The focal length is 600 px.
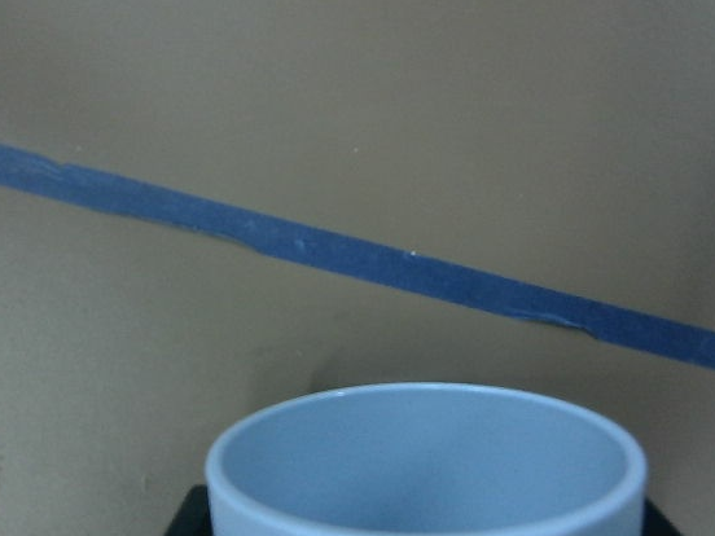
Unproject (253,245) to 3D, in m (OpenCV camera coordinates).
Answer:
(-0.026, -0.006, 0.150)

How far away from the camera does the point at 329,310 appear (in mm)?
152

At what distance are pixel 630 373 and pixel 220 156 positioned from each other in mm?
120

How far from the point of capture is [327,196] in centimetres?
15.2

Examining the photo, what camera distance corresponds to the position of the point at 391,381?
153mm

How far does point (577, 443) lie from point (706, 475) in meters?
0.045

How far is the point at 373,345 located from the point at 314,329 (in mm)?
16

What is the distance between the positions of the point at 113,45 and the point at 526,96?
0.340ft

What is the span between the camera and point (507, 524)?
0.141 metres

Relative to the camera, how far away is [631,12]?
0.157m

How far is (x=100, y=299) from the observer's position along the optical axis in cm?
14.8

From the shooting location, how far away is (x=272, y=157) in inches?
5.92

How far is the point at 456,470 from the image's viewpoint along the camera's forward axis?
0.479ft

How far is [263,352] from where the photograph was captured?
0.151 m

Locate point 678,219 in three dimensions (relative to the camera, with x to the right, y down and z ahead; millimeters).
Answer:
(85, -13, 158)

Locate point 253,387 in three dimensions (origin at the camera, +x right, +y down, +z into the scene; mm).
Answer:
(-26, 30, 150)

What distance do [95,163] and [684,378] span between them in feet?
0.529

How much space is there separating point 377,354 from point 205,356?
0.043 metres
